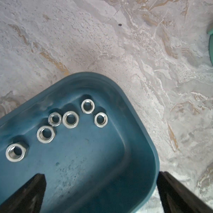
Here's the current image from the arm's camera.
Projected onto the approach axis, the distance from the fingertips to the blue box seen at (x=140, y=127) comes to 2.1 in.
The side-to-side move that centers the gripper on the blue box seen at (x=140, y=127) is 1.8 in right.
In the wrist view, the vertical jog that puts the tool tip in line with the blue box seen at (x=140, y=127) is 0.3 in up.
